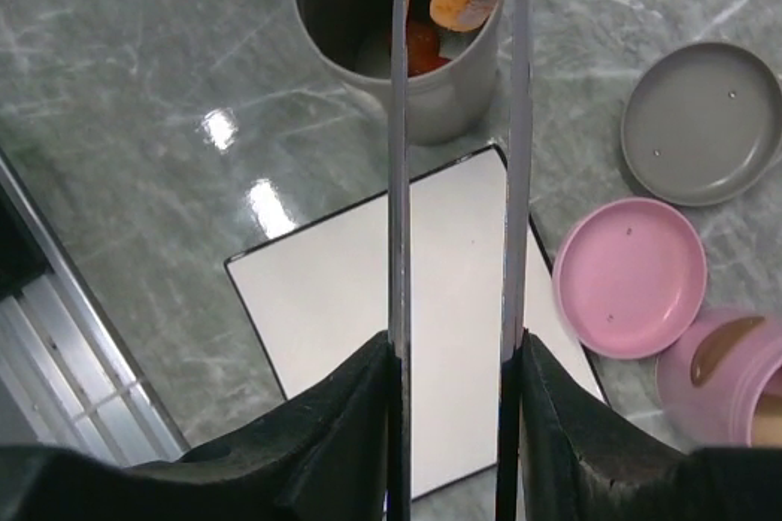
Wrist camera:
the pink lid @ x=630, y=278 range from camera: 43cm
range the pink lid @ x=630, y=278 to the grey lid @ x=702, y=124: 13cm
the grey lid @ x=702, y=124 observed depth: 43cm
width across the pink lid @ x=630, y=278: 11cm
